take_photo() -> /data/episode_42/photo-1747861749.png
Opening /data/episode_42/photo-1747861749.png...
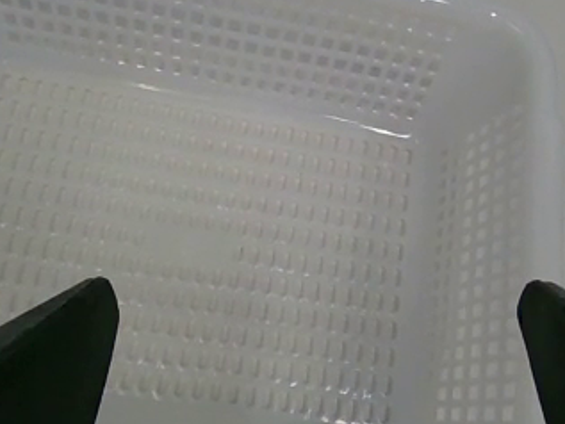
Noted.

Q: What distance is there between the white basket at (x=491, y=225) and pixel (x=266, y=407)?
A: 6.1 in
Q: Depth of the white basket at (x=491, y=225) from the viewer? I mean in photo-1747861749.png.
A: 14.0 in
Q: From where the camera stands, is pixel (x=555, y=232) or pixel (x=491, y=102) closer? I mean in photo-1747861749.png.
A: Pixel (x=555, y=232)
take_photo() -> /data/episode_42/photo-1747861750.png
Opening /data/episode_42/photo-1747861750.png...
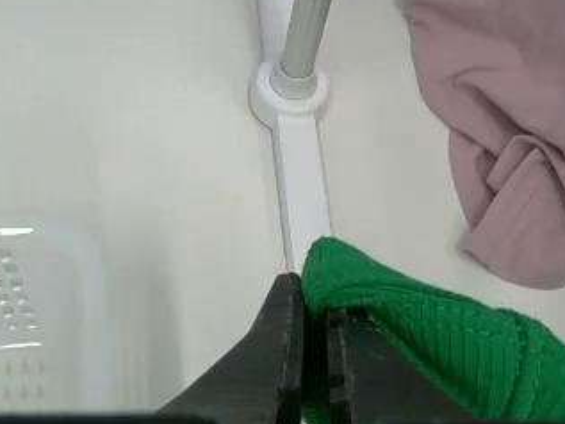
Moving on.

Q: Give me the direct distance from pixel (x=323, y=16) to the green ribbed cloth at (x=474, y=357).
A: 14.3 in
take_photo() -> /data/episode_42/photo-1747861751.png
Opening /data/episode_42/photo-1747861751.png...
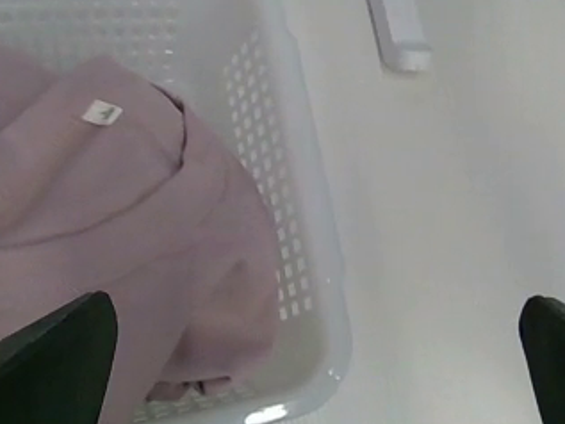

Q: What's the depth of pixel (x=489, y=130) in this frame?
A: 20.7 in
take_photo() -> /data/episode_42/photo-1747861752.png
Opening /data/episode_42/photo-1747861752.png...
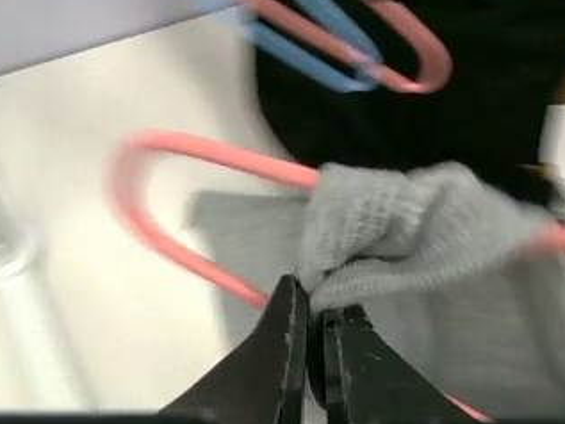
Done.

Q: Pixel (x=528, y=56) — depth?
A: 17.0 in
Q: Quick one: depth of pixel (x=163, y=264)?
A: 24.0 in
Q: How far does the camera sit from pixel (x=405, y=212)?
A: 5.7 in
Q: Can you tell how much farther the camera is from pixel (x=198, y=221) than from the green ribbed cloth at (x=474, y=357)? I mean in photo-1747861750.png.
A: 14.7 in
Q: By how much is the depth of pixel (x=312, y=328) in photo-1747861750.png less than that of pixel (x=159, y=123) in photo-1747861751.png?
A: 8.6 in
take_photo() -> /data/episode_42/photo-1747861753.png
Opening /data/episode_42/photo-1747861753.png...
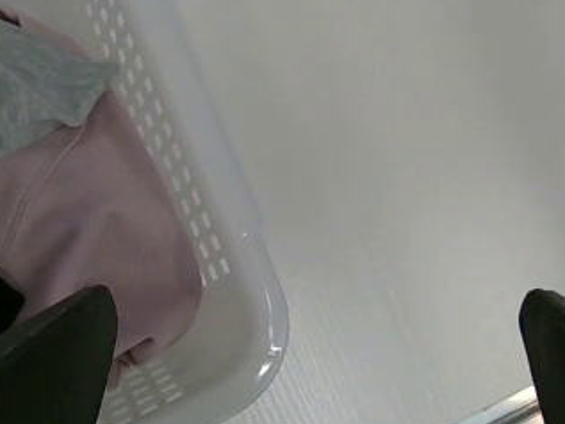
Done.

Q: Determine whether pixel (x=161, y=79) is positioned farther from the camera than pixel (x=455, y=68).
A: No
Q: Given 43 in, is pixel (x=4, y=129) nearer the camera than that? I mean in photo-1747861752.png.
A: Yes
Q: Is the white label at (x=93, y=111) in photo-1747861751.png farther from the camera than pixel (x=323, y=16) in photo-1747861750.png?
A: No
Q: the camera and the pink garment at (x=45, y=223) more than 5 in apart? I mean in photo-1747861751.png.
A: Yes
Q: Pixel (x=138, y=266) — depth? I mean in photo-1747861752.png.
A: 24.0 in
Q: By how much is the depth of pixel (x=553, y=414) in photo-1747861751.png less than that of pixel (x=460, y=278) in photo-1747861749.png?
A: 9.7 in
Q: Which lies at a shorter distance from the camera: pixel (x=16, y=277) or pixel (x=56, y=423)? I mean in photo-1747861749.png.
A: Pixel (x=56, y=423)
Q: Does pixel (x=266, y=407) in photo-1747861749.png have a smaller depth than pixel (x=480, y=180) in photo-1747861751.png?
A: Yes
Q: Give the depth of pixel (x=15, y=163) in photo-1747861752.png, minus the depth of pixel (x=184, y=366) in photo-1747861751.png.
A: 13.5 in
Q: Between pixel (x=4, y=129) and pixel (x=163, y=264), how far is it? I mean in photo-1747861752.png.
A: 8.8 in
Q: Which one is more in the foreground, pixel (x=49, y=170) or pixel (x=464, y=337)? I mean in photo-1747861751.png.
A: Pixel (x=49, y=170)
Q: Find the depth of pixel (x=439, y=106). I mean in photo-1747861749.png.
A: 16.2 in
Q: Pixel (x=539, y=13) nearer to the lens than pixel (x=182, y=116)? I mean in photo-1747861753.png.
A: No
